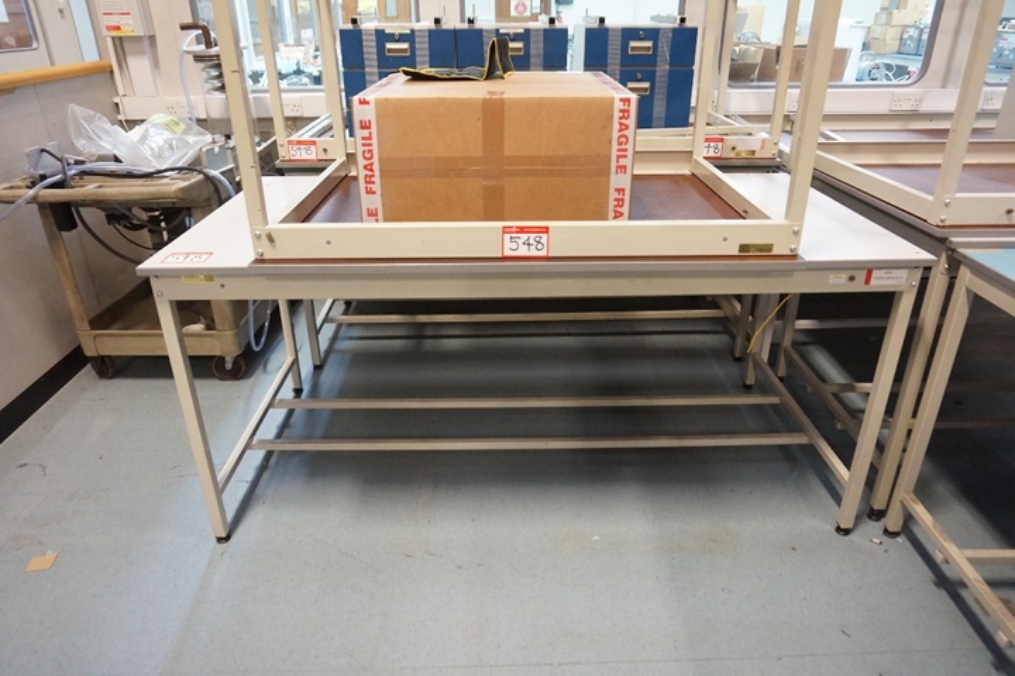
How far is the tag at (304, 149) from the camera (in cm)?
252.6
